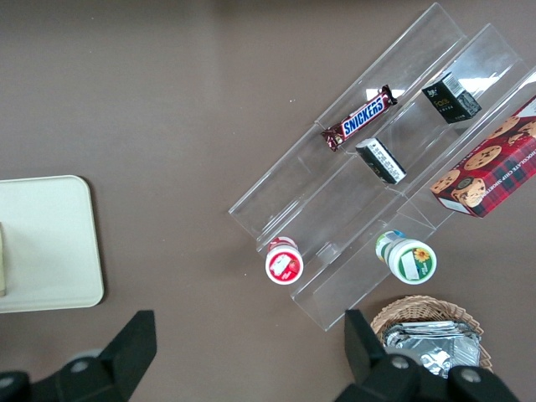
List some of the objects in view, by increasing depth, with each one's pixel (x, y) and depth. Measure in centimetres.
1. white plastic bottle: [413, 261]; 37.8 cm
2. white plastic bottle: [284, 262]; 43.0 cm
3. chocolate candy bar: [372, 151]; 45.5 cm
4. small black box: [455, 104]; 45.6 cm
5. chocolate candy bar: [337, 134]; 52.9 cm
6. wicker basket: [411, 308]; 62.2 cm
7. clear plastic tray: [335, 208]; 62.2 cm

